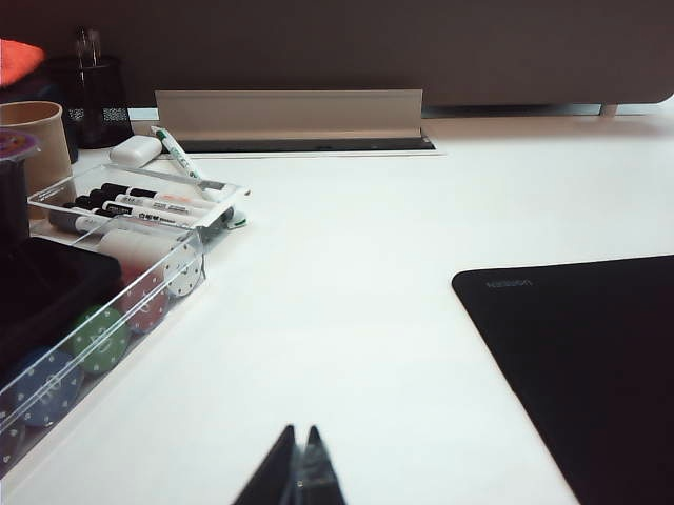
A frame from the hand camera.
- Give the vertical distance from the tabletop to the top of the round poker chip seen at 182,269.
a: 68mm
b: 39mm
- b: 39mm
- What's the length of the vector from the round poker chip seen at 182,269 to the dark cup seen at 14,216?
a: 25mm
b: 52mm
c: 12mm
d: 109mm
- d: 109mm
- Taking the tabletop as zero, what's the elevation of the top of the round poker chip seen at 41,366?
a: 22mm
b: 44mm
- b: 44mm
